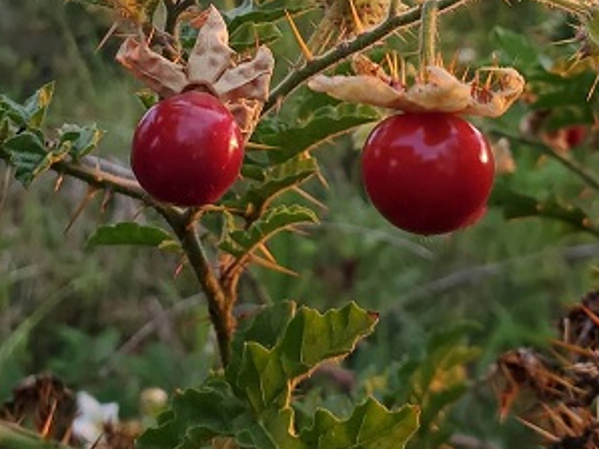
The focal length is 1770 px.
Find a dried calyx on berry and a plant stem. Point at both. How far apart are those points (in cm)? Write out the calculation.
Dried calyx on berry: at (423, 89), depth ~ 24.3 cm
Plant stem: at (411, 19), depth ~ 24.6 cm
Offset across the image ~ 1.0 cm
Depth offset = 24.6 - 24.3 = 0.3 cm
Total distance = sqrt(offset across the image**2 + depth offset**2) = sqrt(1.0**2 + 0.3**2) = 1.0 cm
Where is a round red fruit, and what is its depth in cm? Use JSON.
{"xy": [427, 171], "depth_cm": 24.0}
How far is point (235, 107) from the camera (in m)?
0.24
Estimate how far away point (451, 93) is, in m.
0.24
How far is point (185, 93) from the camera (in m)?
0.24
